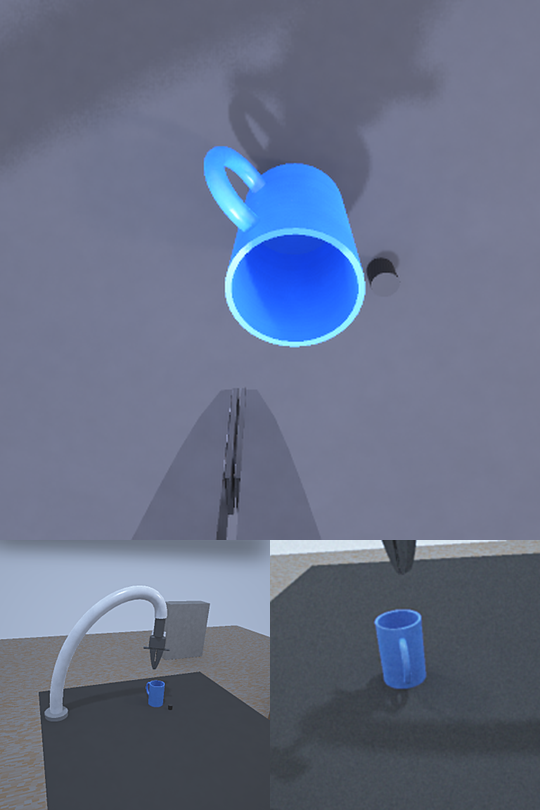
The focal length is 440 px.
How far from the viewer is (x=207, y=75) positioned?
0.828 feet

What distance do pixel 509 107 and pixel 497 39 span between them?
0.038 m

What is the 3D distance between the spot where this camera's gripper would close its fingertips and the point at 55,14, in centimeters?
23.4

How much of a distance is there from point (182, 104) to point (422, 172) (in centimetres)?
15.3

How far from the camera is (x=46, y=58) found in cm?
25.2

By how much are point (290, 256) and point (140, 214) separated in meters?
0.106

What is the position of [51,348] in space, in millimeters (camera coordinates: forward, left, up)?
(360, 180, -64)

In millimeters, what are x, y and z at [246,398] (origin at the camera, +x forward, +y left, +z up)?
(138, 7, -41)

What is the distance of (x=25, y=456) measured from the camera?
43.1 cm

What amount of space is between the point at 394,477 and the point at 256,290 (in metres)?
0.286

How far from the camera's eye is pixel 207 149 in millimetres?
274

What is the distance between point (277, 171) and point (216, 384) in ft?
0.642

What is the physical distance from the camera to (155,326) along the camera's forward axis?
1.130 ft

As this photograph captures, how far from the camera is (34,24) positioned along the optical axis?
0.243 metres

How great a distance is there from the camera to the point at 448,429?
387 mm

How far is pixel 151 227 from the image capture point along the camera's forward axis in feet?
0.990

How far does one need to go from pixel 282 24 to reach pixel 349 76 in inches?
1.83

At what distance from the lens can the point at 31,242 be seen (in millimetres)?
312

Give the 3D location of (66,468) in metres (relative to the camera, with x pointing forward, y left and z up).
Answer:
(0.438, 0.203, -0.199)
